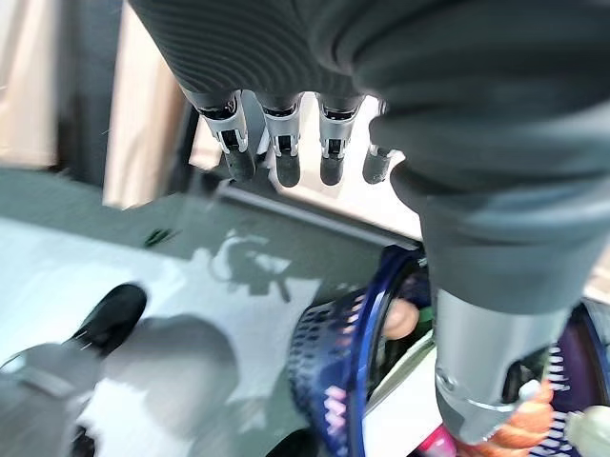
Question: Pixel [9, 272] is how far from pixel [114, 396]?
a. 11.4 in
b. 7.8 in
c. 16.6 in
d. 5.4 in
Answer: a

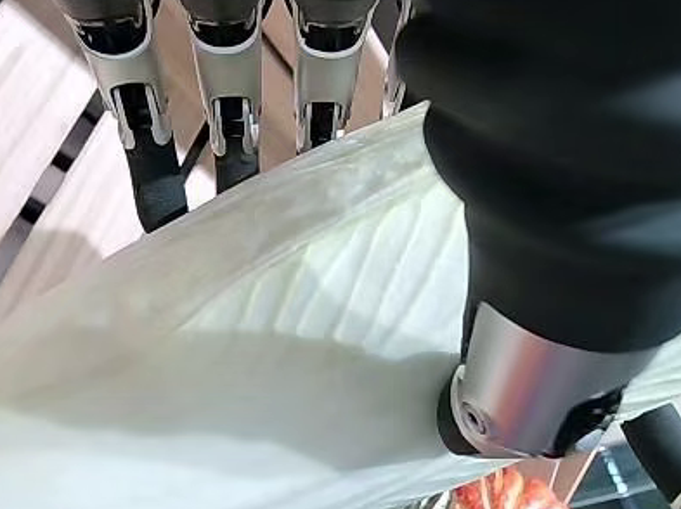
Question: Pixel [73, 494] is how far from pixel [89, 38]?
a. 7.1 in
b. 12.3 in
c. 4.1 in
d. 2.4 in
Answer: c

